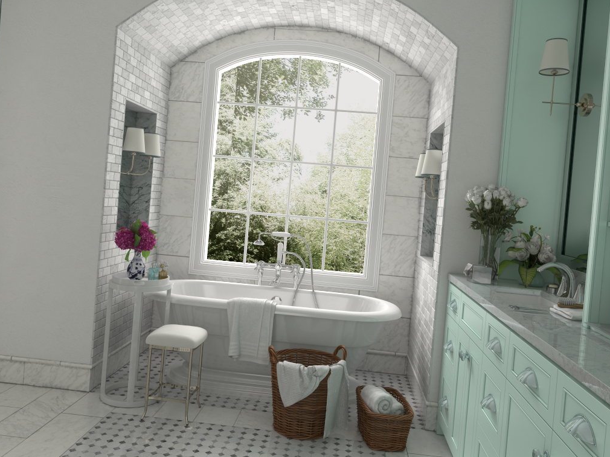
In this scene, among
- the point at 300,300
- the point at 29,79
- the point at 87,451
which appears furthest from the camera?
the point at 300,300

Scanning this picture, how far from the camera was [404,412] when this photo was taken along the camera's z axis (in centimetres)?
370

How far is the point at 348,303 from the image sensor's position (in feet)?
15.8

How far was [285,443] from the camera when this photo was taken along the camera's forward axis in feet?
11.5

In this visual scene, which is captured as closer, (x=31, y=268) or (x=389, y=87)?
(x=31, y=268)

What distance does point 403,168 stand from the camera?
16.4ft

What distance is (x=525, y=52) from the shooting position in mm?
3652

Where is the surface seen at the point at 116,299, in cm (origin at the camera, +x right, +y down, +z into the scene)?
(-154, 58, 440)

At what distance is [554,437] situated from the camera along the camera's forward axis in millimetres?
1835

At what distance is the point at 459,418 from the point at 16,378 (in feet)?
10.6

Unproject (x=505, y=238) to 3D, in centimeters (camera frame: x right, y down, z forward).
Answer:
(137, 7, 366)

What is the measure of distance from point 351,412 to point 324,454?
740mm

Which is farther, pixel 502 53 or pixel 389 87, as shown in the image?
pixel 389 87

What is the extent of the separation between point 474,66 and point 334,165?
172 cm

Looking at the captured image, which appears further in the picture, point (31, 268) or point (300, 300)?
point (300, 300)

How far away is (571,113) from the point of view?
360cm

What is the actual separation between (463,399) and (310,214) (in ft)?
23.7

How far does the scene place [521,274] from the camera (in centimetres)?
334

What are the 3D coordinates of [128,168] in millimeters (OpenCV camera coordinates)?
(-1597, -546, 4822)

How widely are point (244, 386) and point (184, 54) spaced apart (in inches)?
121

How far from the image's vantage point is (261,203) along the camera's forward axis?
10267 millimetres

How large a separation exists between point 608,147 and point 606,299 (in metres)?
0.64

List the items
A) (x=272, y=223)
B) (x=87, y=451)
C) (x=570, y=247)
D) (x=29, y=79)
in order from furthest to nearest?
1. (x=272, y=223)
2. (x=29, y=79)
3. (x=570, y=247)
4. (x=87, y=451)
